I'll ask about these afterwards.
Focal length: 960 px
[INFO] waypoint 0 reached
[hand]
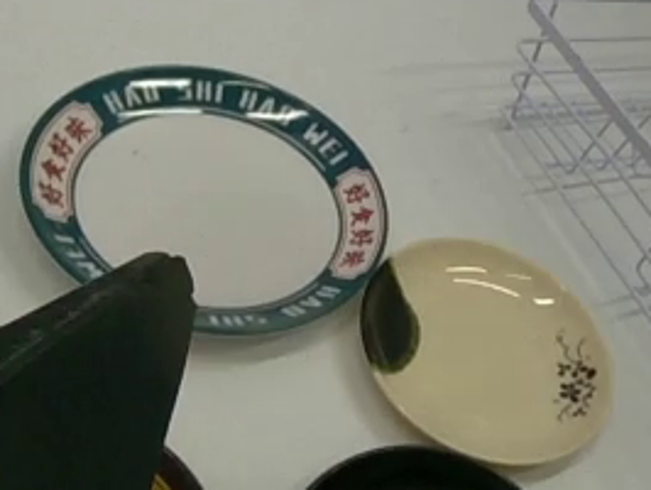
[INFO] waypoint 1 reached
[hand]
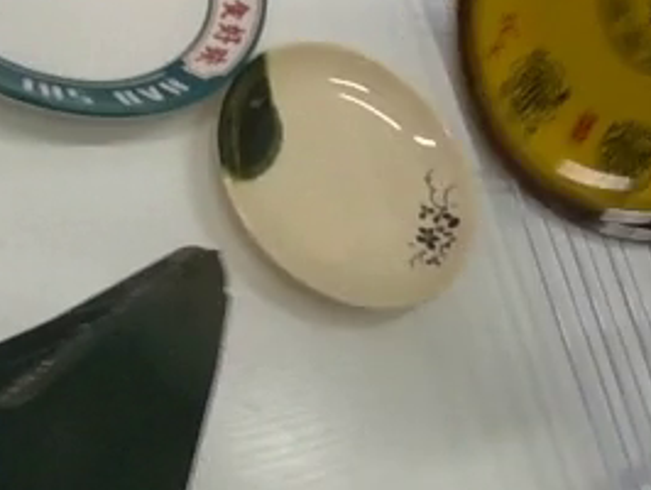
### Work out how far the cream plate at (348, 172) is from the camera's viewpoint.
about 503 mm

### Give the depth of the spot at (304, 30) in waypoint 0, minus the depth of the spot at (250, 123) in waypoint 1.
227 mm

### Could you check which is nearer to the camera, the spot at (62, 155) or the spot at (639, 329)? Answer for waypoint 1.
the spot at (62, 155)

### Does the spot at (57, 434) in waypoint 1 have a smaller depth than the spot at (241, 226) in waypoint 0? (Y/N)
Y

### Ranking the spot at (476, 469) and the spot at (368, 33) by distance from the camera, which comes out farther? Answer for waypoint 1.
the spot at (368, 33)

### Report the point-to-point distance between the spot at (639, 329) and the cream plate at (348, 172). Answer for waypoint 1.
about 214 mm

